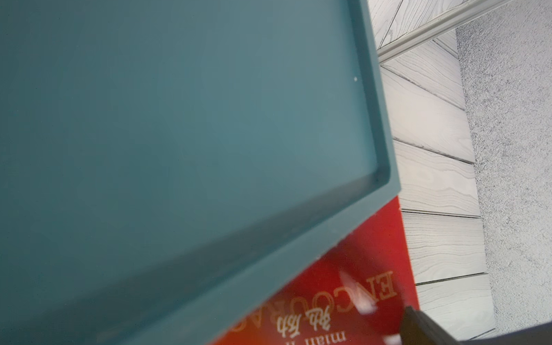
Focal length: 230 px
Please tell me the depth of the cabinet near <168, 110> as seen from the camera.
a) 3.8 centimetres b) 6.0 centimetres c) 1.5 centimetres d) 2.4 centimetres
a) 3.8 centimetres
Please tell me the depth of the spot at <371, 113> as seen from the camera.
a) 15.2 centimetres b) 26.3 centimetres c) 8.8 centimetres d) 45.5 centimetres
c) 8.8 centimetres
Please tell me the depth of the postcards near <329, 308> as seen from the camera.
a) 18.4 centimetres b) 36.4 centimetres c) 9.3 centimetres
c) 9.3 centimetres
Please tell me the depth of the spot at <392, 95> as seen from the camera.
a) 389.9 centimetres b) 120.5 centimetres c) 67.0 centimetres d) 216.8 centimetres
c) 67.0 centimetres
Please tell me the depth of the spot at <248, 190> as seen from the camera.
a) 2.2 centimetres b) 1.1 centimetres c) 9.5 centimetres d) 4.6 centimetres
d) 4.6 centimetres
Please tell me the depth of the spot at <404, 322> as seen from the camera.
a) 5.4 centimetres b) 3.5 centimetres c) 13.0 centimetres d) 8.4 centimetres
d) 8.4 centimetres
